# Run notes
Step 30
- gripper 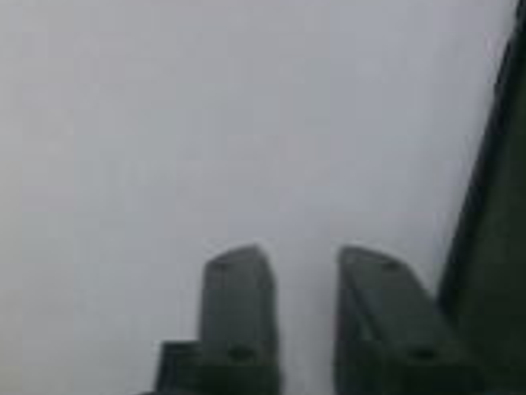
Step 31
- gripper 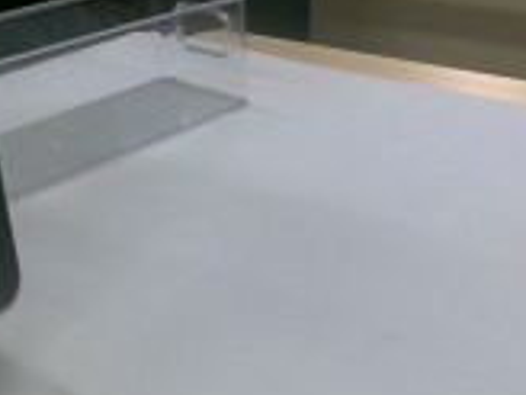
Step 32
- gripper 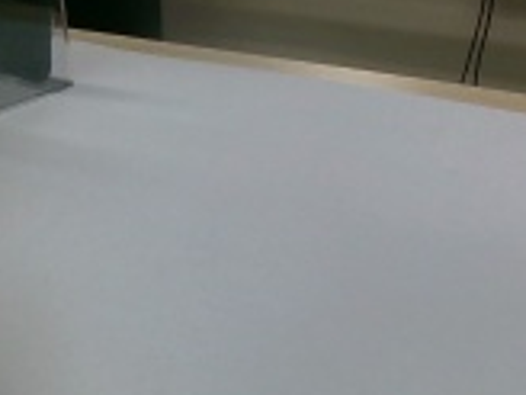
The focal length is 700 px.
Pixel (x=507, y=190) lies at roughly 33.4 centimeters from the camera.
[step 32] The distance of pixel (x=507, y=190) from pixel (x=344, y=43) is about 137.2 centimeters.
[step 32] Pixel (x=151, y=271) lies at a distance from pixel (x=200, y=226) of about 4.0 centimeters.
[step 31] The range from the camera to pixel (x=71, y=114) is 37.9 centimeters.
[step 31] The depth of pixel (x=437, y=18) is 163.7 centimeters.
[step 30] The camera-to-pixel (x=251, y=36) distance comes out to 14.5 centimeters.
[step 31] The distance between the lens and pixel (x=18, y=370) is 24.6 centimeters.
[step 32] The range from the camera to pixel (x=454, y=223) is 30.6 centimeters.
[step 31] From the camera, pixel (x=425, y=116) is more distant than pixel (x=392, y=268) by 14.7 centimeters.
